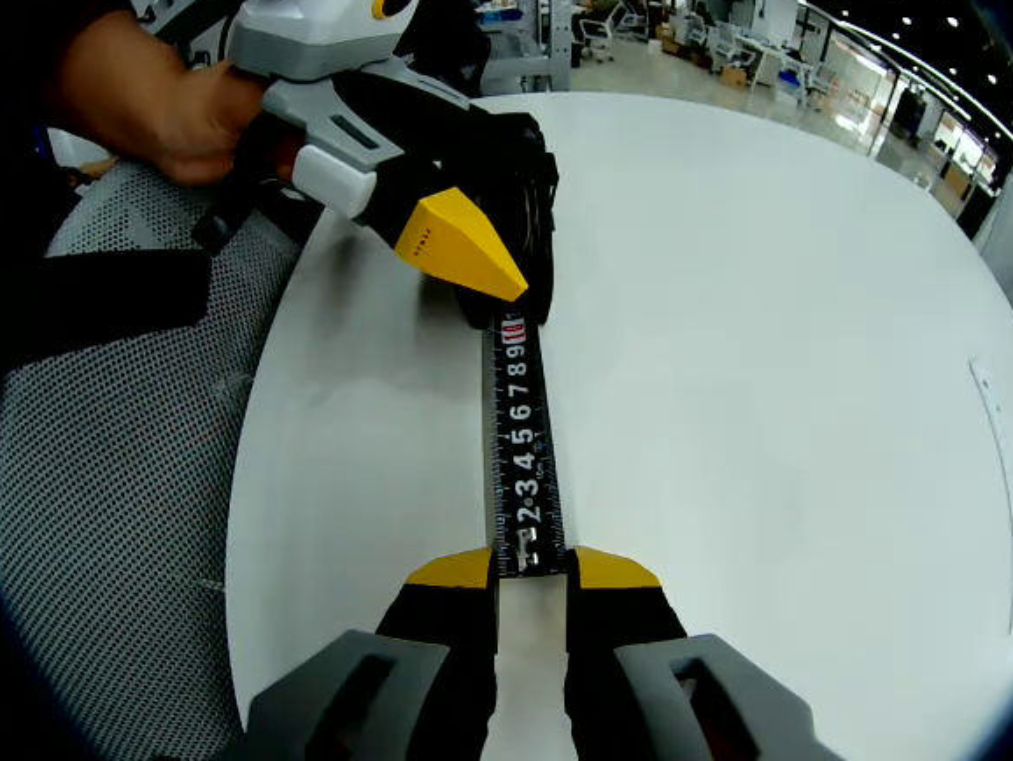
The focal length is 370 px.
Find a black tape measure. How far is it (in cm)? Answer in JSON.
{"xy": [526, 540], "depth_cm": 10.8}
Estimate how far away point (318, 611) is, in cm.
11.0
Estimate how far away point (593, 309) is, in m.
0.185
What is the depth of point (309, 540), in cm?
12.7
